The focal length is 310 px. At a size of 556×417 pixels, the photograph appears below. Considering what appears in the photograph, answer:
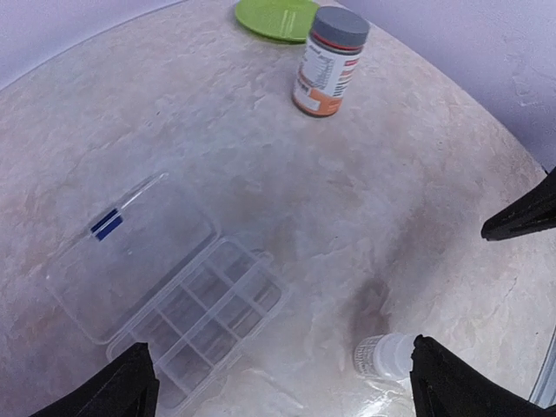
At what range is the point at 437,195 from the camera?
0.295m

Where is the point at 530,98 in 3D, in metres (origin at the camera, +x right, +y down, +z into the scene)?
(0.435, -0.191, 0.381)

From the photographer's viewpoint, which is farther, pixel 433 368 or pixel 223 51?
pixel 223 51

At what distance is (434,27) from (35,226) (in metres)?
0.653

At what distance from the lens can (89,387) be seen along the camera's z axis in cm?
6.1

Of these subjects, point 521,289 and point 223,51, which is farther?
point 223,51

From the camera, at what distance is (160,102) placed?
11.60 inches

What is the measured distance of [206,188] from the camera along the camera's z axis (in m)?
0.256

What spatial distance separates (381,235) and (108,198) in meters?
0.242

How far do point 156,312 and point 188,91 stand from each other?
0.746 ft

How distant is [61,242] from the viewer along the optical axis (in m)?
0.212

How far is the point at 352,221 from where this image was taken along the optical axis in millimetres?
263

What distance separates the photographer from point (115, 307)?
19.9 centimetres

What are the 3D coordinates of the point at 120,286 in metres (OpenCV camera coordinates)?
(-0.120, 0.059, 0.207)

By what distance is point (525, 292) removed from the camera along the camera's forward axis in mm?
257

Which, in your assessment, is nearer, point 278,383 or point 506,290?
point 278,383

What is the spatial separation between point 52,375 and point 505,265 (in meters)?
0.436
